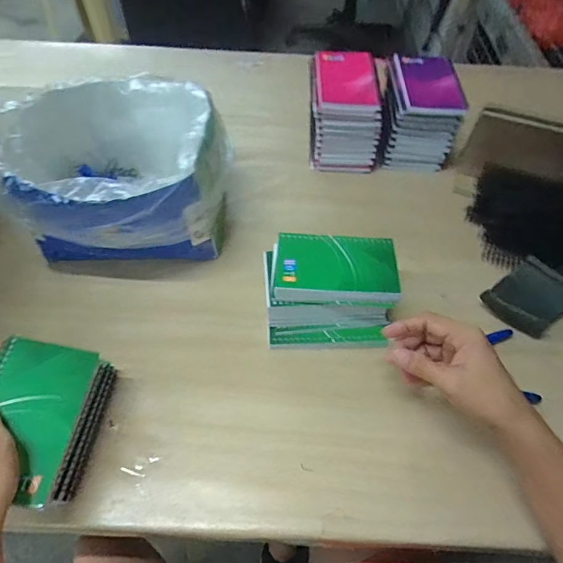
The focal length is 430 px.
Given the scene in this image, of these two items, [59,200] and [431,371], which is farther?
[59,200]

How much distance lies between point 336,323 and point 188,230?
198 millimetres

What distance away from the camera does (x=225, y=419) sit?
1.438ft

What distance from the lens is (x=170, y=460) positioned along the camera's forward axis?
0.42 meters

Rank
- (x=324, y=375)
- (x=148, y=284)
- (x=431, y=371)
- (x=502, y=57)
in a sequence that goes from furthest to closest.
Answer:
(x=502, y=57) → (x=148, y=284) → (x=324, y=375) → (x=431, y=371)

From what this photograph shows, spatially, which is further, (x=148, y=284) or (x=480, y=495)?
(x=148, y=284)

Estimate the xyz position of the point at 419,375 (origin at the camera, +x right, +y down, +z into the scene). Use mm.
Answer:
(122, 83, 384)

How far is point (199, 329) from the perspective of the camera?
49.6 cm

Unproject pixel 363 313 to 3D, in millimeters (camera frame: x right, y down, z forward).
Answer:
(92, 36, 487)

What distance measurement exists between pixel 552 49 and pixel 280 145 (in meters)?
1.03

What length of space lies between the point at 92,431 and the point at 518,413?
0.38 m

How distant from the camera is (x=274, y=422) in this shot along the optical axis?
1.448ft

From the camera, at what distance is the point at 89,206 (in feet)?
1.39

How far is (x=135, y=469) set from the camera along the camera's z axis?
41.1 cm

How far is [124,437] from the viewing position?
0.43m

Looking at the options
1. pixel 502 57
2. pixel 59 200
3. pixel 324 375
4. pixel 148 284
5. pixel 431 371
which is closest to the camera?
pixel 431 371

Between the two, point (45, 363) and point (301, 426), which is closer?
point (45, 363)

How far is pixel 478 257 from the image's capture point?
579 mm

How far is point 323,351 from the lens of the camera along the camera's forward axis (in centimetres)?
48.5

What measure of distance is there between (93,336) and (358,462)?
12.56 inches

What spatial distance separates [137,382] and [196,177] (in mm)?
226

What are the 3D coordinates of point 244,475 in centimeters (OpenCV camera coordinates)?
(-3.4, 18.2, 40.7)

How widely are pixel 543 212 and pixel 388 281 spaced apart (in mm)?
287
